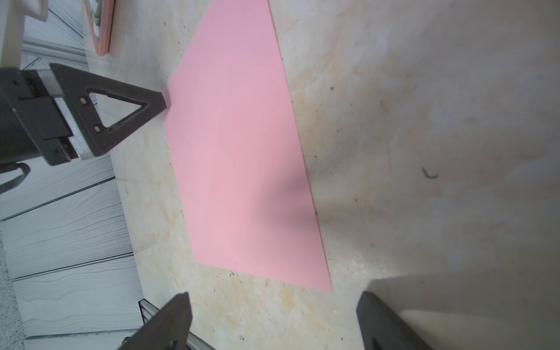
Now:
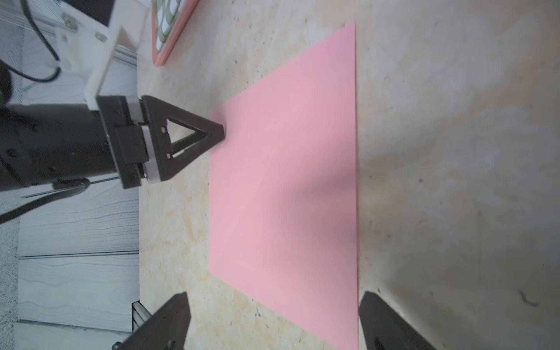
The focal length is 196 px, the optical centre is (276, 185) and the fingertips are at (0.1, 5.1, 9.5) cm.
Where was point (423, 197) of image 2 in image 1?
[336, 105]
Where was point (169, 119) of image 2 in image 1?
[94, 90]
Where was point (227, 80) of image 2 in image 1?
[162, 46]
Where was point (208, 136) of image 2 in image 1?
[147, 106]
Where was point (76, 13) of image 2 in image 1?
out of view
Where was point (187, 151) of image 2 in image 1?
[123, 124]
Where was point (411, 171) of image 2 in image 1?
[323, 81]
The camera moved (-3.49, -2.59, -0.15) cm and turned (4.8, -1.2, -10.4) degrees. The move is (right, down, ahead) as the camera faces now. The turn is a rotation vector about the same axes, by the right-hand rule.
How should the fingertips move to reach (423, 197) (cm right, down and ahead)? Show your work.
Match in image 1: (336, 105)
Lens distortion: small
Without the rotation = (336, 105) rotated by (-4.8, 1.2, 10.4) degrees = (351, 135)
Parallax in x = 351 - 423 = -72 px
Pixels from centre = 351 - 276 = 75 px
Depth = (focal length * move right - pixels from centre * move ahead) / parallax = (196 * (-3.49) - 75 * (-0.15)) / (-72) = (-684.04 - (-11.25)) / (-72) = -672.79 / (-72) = 9.3 cm
Right of the camera = (x - centre x) * depth / focal length = (423 - 276) * 9.3 / 196 = 7.0 cm
Down from the camera = (y - centre y) * depth / focal length = (197 - 185) * 9.3 / 196 = 0.6 cm
From the fingertips = (right, down, depth) - fingertips = (7.0, 0.6, 9.3) - (0.1, 5.1, 9.5) = (6.9, -4.5, -0.2) cm
Would closing now pinch that exact spot? no
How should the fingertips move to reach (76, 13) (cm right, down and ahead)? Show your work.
Match in image 1: out of view, so can't triangulate
Depth by eye ≈ 15.2 cm
Right of the camera ≈ -15.4 cm
Down from the camera ≈ -12.4 cm
From the fingertips = (right, down, depth) - fingertips = (-15.4, -12.4, 15.2) - (0.1, 5.1, 9.5) = (-15.5, -17.5, 5.7) cm
Would closing now pinch that exact spot? no
